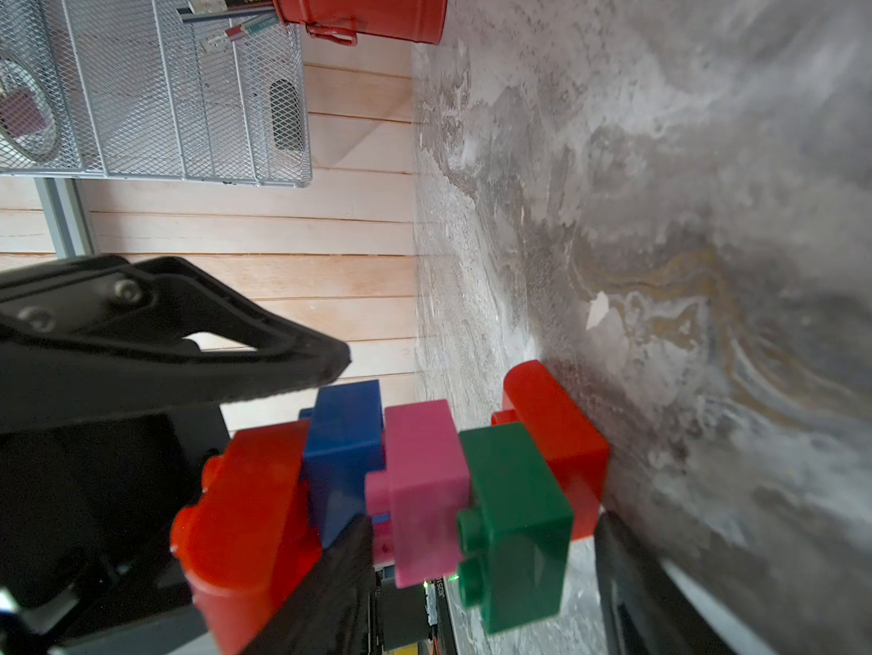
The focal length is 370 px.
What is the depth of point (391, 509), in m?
0.082
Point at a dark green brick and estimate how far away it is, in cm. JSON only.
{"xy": [514, 527], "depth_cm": 7.5}
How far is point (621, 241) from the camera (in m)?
0.092
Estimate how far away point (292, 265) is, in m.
0.556
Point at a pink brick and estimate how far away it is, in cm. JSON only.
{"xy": [421, 490], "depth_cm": 8.2}
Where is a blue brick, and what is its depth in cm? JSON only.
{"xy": [344, 446], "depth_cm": 9.3}
